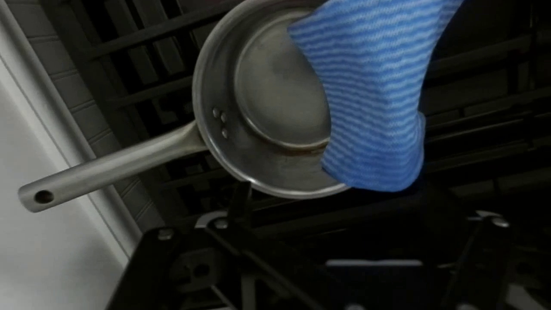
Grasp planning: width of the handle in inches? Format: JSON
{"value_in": 0.9}

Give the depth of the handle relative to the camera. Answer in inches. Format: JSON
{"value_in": 9.8}

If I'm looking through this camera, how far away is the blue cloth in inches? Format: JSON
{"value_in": 8.1}

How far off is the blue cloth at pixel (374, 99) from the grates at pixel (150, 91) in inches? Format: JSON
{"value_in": 8.6}

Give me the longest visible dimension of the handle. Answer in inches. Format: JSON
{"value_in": 5.8}

